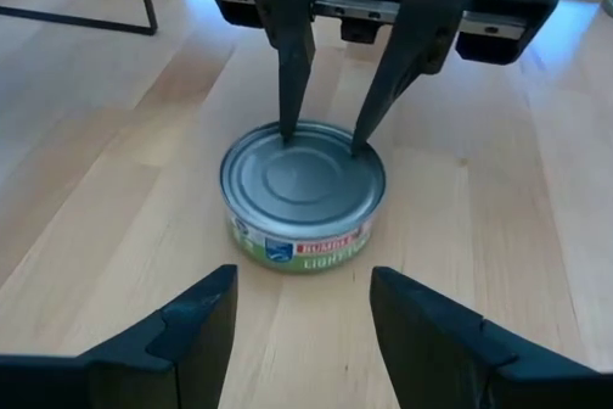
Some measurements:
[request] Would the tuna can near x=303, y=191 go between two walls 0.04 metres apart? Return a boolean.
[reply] False
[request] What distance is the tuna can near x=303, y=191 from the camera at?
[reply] Around 0.195 metres
